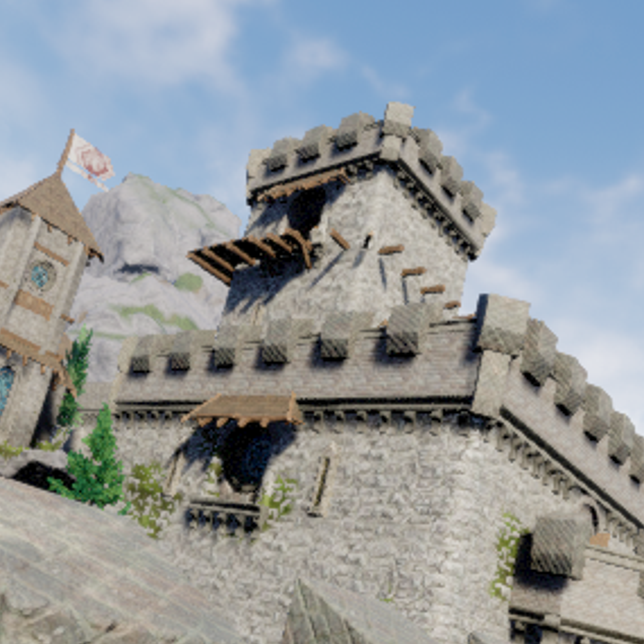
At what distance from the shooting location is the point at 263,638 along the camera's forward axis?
24.5 meters

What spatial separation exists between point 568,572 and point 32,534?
2350 centimetres

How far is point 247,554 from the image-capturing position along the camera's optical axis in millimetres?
26646

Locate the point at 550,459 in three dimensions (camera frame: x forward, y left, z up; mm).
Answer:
(26910, -8257, -5163)

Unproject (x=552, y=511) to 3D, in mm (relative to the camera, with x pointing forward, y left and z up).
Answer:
(25550, -8012, -6749)

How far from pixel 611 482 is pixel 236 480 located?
15.9 meters

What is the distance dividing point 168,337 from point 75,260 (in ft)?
55.3

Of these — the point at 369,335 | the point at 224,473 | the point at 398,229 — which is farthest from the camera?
the point at 398,229

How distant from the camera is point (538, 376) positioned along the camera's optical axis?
25.4m

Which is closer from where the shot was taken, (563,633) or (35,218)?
(563,633)

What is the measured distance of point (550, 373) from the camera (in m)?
26.9

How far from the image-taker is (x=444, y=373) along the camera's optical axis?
2471cm

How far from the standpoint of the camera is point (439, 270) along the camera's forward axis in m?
43.8

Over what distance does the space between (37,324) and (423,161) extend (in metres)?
26.2

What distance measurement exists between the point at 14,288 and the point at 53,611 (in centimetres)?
4673

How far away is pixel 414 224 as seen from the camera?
42001 mm

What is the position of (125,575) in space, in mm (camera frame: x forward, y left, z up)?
(3287, 948, -1226)

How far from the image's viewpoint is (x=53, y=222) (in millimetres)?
48205

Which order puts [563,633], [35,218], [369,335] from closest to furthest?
[563,633]
[369,335]
[35,218]

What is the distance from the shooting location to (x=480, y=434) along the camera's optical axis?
23.7m

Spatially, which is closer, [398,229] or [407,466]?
[407,466]

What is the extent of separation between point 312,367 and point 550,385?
28.5ft

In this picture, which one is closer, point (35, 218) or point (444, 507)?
point (444, 507)
